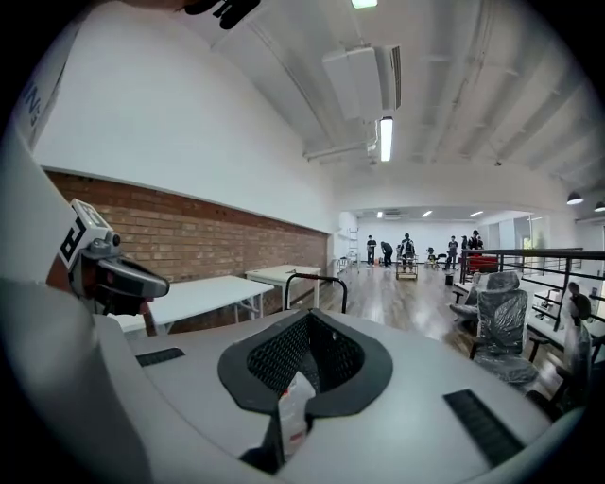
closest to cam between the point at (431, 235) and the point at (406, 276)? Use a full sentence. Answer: Measured from the camera, the closer of the point at (431, 235) and the point at (406, 276) is the point at (406, 276).
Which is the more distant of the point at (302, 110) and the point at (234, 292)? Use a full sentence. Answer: Between the point at (302, 110) and the point at (234, 292), the more distant from the lens is the point at (302, 110).
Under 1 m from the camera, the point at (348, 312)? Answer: No
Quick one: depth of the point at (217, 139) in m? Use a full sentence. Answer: The range from the camera to the point at (217, 139) is 1.00 m.
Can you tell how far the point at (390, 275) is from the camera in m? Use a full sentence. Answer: By my estimate, the point at (390, 275) is 4.58 m from the camera.
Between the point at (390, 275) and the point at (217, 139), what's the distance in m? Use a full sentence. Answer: The straight-line distance between the point at (390, 275) and the point at (217, 139) is 5.62 m.
